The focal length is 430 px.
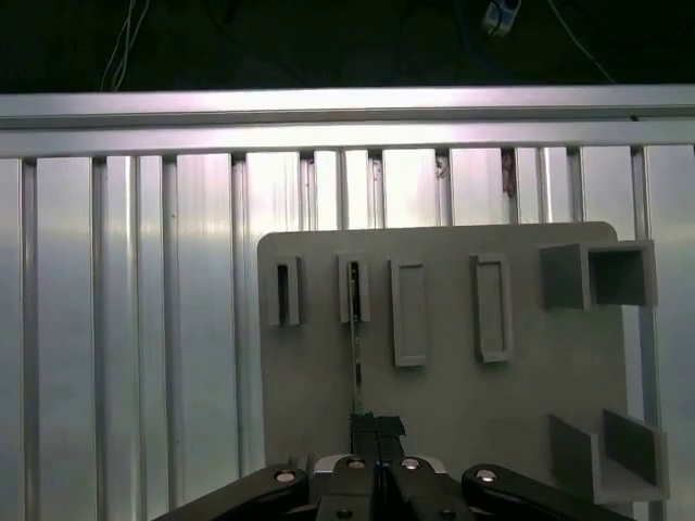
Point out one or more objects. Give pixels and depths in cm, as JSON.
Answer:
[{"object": "small grey holder block", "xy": [354, 284], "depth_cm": 22.0}, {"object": "grey fixture plate", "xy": [445, 402], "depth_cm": 24.0}]

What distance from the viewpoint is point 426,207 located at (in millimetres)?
251

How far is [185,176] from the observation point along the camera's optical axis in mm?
249

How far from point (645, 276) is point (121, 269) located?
279 mm

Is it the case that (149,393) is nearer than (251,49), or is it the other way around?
(149,393)

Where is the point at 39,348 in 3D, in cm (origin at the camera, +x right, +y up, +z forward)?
(-17.3, -4.7, 24.1)

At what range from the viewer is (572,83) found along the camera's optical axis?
1.12 m

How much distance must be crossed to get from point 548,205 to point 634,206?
55mm

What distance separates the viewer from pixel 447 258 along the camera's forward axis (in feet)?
0.79

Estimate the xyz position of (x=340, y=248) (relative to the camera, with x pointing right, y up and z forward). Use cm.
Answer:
(-0.3, 1.1, 24.1)

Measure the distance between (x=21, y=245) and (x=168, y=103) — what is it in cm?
11.7

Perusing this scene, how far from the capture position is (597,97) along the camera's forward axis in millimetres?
257

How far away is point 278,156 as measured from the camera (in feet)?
0.82

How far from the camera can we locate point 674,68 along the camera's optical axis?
114.2 centimetres

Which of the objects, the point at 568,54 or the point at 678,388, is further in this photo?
the point at 568,54

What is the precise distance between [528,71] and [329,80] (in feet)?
1.72

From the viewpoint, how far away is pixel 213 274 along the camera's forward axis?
24.7 cm
